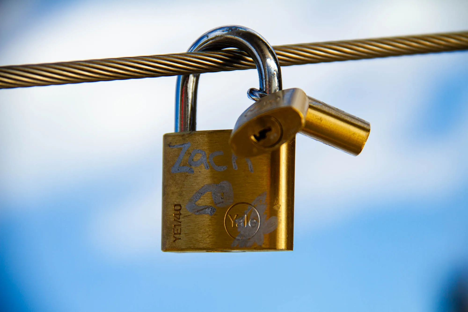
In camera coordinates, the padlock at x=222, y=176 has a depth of 0.225 metres.
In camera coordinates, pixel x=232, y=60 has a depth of 0.235 metres.
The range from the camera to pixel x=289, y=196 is 0.221 metres.
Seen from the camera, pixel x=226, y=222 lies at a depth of 0.220 metres.
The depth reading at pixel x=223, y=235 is 0.220 metres.
